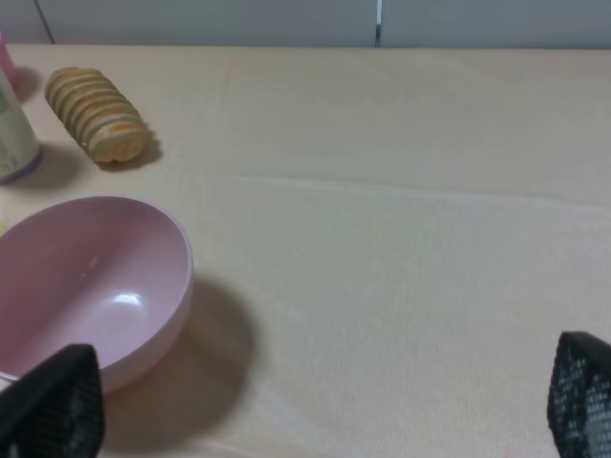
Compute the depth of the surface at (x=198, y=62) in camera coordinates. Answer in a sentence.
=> It's 66.6 cm away.
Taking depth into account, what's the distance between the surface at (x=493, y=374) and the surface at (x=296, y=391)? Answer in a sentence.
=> It comes to 13.0 cm.
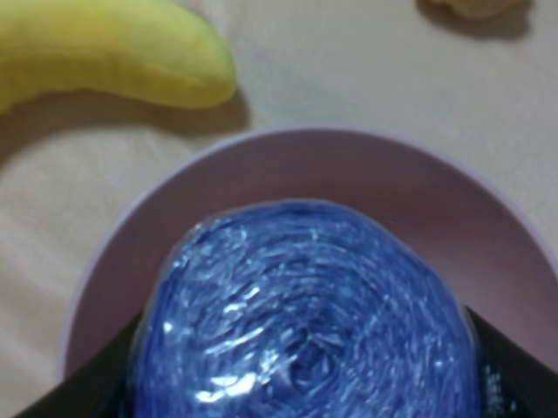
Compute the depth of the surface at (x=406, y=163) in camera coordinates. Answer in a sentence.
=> It's 17.2 cm away.
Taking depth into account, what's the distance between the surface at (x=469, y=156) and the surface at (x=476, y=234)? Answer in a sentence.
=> It comes to 8.3 cm.
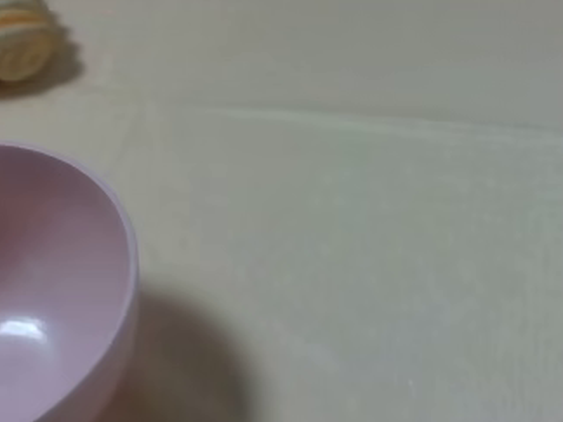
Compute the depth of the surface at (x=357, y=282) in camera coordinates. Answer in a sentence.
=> It's 45.5 cm away.
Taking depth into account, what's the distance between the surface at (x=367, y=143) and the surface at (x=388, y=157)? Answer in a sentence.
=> It comes to 1.4 cm.
